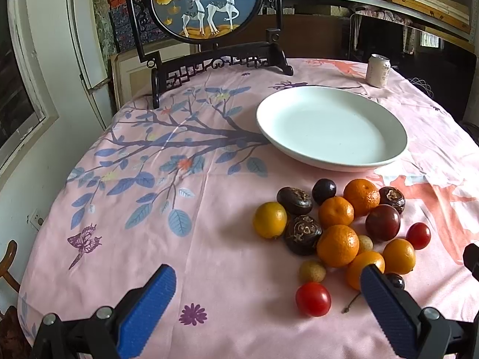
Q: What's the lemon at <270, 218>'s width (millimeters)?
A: The lemon at <270, 218>: about 33 millimeters.
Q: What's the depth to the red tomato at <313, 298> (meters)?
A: The depth is 0.171 meters.
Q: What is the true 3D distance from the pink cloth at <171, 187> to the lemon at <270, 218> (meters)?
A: It comes to 0.155 meters.
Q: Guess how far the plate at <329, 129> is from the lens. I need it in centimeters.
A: The camera is 35.9 centimeters from the plate at <329, 129>.
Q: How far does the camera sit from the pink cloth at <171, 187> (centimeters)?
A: Close to 29.0 centimeters.
